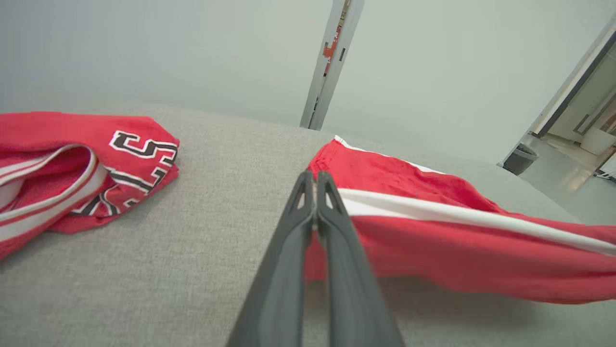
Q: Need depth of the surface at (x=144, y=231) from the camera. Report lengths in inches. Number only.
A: 7.7
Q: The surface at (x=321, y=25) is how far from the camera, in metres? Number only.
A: 0.620
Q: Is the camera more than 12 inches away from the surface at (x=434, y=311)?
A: No
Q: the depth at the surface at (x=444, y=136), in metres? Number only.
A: 0.925
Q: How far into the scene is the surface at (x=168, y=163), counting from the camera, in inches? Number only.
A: 8.7
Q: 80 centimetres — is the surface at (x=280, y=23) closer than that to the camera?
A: Yes
